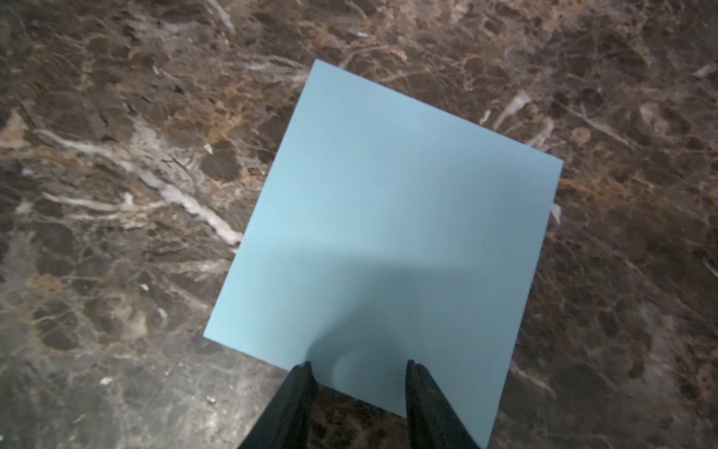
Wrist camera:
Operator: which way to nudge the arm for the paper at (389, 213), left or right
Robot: right
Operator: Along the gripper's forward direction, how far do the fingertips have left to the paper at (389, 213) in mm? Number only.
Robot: 37
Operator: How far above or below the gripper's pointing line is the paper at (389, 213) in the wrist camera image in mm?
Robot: up 46
